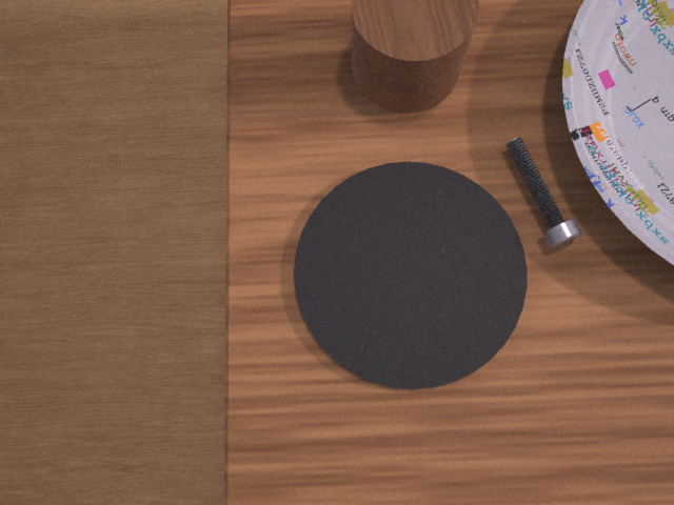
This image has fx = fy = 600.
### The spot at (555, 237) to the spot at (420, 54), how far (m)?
0.096 meters.

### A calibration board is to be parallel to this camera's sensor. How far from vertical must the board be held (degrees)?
76 degrees.

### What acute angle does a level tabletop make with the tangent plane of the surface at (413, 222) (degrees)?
0 degrees.

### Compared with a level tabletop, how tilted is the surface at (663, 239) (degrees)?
39 degrees.

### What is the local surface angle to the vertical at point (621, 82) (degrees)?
90 degrees.

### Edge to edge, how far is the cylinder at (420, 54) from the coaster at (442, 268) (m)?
0.026 meters.

